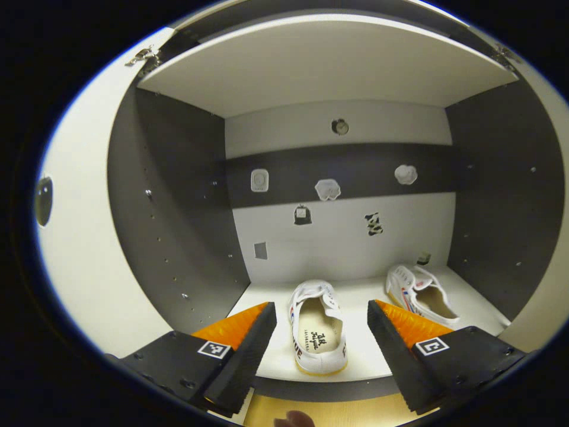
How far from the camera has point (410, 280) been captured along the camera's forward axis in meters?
0.23

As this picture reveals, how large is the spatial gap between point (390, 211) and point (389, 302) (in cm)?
20.3

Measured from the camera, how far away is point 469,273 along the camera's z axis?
8.71 inches

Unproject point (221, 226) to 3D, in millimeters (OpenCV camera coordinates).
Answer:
(-123, 29, 357)

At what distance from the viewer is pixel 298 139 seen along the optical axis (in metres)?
0.34

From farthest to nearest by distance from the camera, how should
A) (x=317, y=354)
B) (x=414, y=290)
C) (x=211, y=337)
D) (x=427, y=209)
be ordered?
1. (x=427, y=209)
2. (x=414, y=290)
3. (x=317, y=354)
4. (x=211, y=337)

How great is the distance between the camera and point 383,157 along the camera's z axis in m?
0.31

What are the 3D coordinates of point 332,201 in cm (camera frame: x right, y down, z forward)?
(9.0, -2.7, 35.2)

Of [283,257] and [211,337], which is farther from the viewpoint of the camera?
[283,257]

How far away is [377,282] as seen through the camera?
346mm

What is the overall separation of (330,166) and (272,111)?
176 millimetres

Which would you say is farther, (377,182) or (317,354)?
(377,182)

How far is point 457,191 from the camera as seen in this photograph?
27.2cm

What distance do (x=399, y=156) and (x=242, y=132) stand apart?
1.049 feet

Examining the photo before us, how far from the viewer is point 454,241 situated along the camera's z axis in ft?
0.96

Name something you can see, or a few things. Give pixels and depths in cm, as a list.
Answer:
- shoe cabinet [188,236]: 25.6 cm

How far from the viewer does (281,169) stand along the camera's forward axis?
357 millimetres

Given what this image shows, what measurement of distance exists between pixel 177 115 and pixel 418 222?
19.37 inches
